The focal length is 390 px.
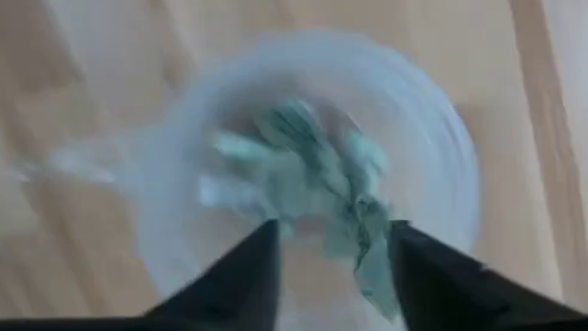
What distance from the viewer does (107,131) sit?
158 mm

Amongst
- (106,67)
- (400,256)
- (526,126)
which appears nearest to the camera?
(400,256)

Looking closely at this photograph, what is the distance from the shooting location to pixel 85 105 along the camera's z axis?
15.5 cm

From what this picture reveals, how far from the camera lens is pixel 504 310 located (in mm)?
58

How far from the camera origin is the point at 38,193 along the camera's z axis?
0.528 ft

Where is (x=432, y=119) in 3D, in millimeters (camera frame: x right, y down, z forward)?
(61, -20, 168)

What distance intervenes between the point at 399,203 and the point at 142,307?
0.13 metres

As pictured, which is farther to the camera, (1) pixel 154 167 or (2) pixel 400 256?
(1) pixel 154 167

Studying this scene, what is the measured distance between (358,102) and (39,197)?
139 millimetres

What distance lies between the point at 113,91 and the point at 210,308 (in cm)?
12.3

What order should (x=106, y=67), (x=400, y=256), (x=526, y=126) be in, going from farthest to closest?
(x=526, y=126), (x=106, y=67), (x=400, y=256)

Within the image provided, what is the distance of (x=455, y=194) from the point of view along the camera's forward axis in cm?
17.7

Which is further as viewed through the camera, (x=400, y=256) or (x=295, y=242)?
(x=295, y=242)

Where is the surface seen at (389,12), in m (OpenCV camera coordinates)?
(0.039, -0.063, 0.158)

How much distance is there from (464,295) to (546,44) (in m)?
0.15

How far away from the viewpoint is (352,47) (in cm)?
16.0

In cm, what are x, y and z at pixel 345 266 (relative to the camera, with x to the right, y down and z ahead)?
(2.4, 4.7, 18.0)

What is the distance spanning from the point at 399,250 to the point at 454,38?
11.0cm

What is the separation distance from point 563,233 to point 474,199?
5.3 cm

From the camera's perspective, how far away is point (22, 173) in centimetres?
15.8

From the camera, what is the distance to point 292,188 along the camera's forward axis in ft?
0.50

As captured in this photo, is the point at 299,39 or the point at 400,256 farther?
the point at 299,39

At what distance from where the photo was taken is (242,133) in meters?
0.16
